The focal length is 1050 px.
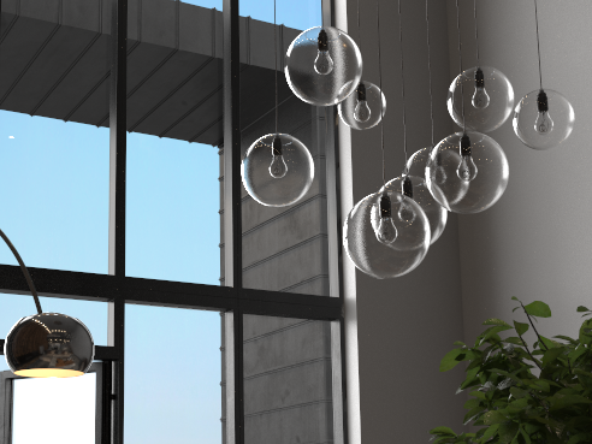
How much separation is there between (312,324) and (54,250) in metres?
1.94

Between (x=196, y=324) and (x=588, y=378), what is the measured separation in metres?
6.63

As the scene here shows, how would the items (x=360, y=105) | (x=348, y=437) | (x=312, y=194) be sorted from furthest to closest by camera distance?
(x=312, y=194) > (x=348, y=437) > (x=360, y=105)

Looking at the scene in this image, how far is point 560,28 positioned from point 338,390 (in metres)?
2.94

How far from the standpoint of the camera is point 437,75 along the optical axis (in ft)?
27.5

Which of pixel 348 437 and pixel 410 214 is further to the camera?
pixel 348 437

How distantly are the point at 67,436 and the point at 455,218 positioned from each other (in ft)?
11.0

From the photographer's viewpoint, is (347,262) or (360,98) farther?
(347,262)

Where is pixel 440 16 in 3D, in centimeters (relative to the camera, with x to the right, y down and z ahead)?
(115, -162, 855)

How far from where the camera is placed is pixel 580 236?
22.9 ft

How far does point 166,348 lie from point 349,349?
53.2 inches

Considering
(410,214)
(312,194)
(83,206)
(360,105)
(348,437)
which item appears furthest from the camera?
(312,194)

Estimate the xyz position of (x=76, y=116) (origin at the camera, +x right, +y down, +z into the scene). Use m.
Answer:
(-1.45, -0.69, 7.02)

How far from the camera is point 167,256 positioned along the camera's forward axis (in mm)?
7099

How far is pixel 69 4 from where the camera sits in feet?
23.6

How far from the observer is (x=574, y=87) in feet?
23.7

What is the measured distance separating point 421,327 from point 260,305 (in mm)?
1265

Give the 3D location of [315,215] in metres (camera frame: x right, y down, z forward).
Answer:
(0.15, -0.04, 7.80)

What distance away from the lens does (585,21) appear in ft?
23.7

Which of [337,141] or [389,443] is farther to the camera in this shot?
[337,141]

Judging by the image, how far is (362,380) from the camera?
732 cm

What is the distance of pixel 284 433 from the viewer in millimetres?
7206

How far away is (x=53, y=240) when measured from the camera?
22.0 feet
